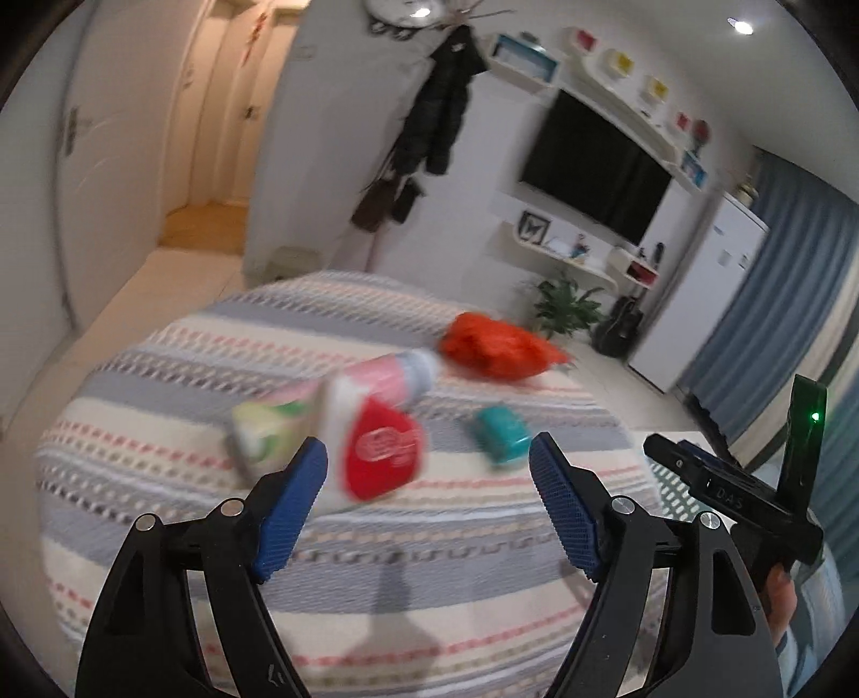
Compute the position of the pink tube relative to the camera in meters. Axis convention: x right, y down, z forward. (-0.025, 0.017, 0.254)
